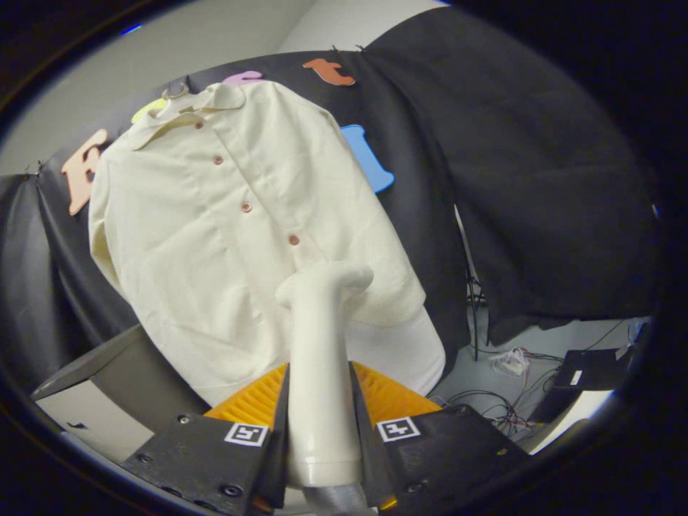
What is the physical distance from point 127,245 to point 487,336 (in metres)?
1.523

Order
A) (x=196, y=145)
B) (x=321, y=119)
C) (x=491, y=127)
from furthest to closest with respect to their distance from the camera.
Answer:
(x=491, y=127), (x=321, y=119), (x=196, y=145)

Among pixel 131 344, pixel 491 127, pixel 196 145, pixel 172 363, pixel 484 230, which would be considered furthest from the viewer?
pixel 484 230

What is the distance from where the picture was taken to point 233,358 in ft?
0.856

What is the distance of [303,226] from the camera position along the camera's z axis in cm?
32.4

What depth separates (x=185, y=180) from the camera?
0.870 ft

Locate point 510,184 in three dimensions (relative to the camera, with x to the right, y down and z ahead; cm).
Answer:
(62.3, -31.5, 66.6)

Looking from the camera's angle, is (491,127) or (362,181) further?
(491,127)

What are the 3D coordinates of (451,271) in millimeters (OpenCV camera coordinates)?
(444, 61, 893)

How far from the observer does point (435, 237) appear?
82.0 centimetres

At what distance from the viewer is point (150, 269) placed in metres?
0.234

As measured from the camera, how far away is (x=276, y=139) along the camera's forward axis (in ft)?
1.049

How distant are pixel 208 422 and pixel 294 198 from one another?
0.316 meters

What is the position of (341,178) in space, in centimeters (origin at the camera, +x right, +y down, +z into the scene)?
(-0.2, -14.0, 34.0)

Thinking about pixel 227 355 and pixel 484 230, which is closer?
pixel 227 355

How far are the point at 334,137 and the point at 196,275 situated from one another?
0.325m

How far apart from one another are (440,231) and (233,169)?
0.745 metres

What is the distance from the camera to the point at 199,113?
26.5cm

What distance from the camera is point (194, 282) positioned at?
0.840ft

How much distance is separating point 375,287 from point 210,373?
0.903 feet

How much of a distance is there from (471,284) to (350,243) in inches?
37.23

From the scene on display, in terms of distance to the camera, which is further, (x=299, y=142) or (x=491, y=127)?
(x=491, y=127)

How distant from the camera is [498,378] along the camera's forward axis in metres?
0.925
